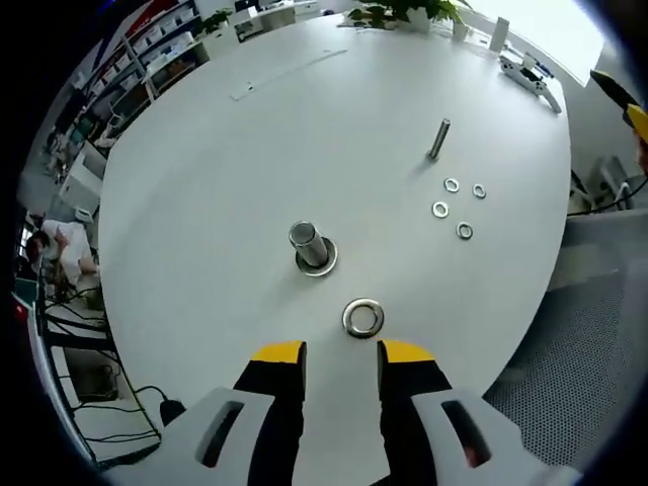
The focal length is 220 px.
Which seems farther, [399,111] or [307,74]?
[307,74]

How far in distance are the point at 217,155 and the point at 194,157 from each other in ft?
0.177

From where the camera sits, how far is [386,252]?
0.652 feet

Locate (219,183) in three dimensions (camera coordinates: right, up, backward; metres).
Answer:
(-0.159, 0.083, -0.243)

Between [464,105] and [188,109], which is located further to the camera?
[188,109]

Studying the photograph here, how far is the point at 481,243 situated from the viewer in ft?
0.638

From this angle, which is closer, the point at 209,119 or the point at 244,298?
the point at 244,298

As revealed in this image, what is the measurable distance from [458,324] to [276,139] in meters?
0.311

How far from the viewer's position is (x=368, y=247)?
0.201m

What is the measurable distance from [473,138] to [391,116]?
0.426 feet

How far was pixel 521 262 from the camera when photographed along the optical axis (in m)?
0.183

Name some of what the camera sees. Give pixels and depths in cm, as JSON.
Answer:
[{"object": "white table", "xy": [203, 182], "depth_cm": 24.8}, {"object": "larger washer", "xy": [362, 317], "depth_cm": 18.1}, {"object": "short steel stud", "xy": [307, 243], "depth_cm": 13.4}]

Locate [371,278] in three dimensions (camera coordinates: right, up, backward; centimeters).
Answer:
(2.9, -3.0, -19.2)

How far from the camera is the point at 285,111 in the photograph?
0.281 metres

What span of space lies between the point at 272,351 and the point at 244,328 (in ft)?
0.379

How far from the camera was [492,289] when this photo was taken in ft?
0.584

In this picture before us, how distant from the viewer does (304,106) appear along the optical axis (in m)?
0.281

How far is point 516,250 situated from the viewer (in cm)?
18.8
